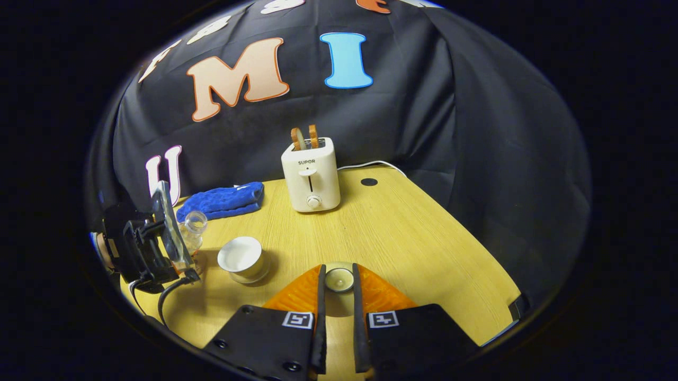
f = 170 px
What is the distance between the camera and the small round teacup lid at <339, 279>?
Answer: I'd estimate 12.5 centimeters.
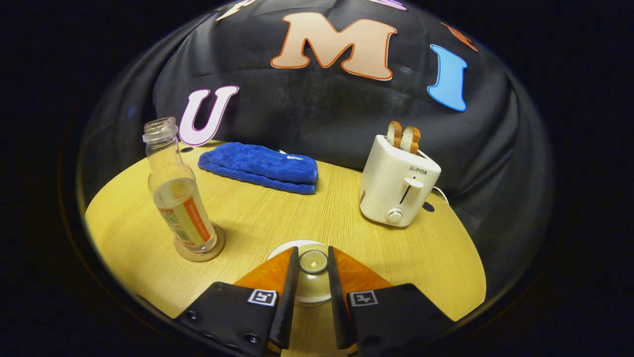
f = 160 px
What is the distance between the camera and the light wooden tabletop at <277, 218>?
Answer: I'd estimate 28.4 centimeters.
